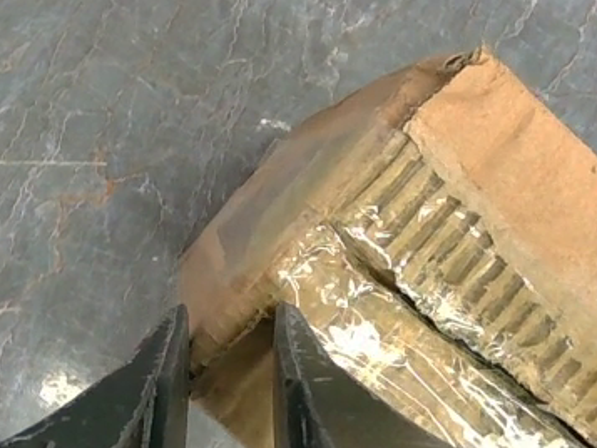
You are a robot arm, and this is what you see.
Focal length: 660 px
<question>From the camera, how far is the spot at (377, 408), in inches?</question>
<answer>3.5 in.</answer>
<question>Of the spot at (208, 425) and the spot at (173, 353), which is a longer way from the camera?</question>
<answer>The spot at (208, 425).</answer>
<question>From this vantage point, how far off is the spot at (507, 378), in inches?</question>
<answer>6.3 in.</answer>
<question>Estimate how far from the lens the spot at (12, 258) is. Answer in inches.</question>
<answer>13.0 in.</answer>
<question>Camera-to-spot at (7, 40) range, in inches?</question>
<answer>13.2 in.</answer>
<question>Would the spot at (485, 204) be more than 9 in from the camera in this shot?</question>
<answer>Nope.</answer>
